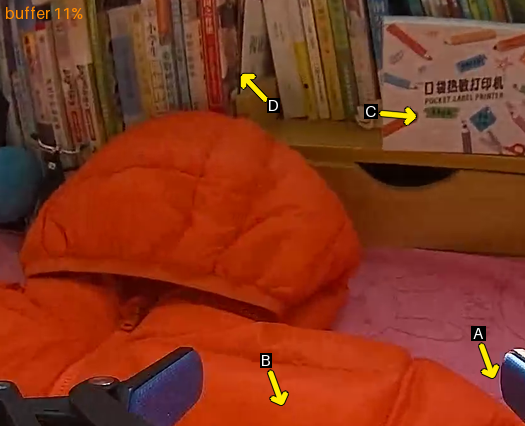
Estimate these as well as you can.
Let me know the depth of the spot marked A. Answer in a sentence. From the lens, the spot marked A is about 24.5 cm away.
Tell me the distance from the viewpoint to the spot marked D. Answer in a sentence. The depth at the spot marked D is 36.4 cm.
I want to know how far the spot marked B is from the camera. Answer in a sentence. The distance from the camera to the spot marked B is 18.5 cm.
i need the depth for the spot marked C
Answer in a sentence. The picture puts the spot marked C at a depth of 31.1 cm.
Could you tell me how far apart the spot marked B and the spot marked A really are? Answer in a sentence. Taking depth into account, the spot marked B and the spot marked A are 14.2 cm apart.
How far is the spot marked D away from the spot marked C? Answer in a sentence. The Euclidean distance from the spot marked D to the spot marked C measures 13.6 cm.
